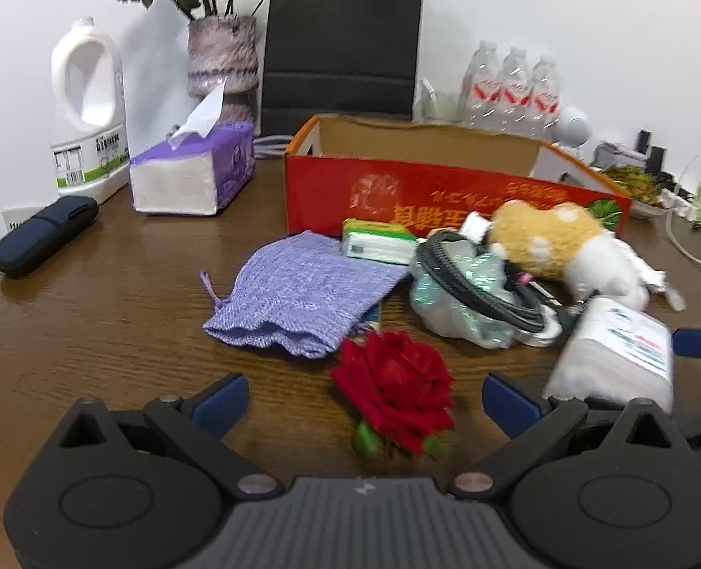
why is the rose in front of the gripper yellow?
the rose is actually red, not yellow.
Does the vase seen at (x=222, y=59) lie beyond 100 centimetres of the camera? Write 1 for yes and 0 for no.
0
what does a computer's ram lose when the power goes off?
the data stored in it
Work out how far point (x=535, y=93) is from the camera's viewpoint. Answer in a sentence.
The estimated depth of point (x=535, y=93) from the camera is 58.2 centimetres.
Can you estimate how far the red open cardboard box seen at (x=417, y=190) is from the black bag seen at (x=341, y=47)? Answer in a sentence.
Measured in 3D, the distance from the black bag seen at (x=341, y=47) to the red open cardboard box seen at (x=417, y=190) is 39.1 centimetres.
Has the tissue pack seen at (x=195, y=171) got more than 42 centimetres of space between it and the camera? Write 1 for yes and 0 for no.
0
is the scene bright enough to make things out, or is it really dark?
bright enough
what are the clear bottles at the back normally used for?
holding drinks
